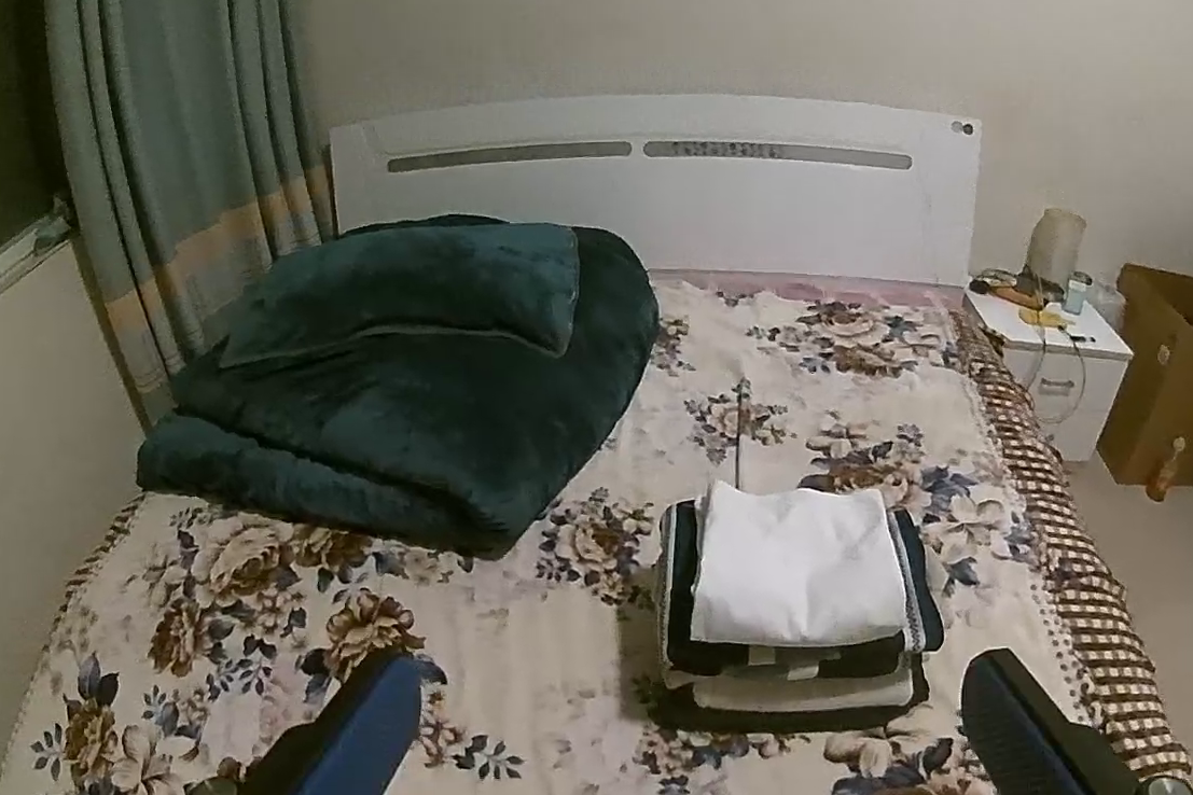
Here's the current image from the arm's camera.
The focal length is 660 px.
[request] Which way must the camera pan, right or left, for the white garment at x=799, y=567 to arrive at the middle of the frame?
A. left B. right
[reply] B
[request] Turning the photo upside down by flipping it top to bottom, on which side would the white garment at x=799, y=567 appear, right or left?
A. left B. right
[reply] B
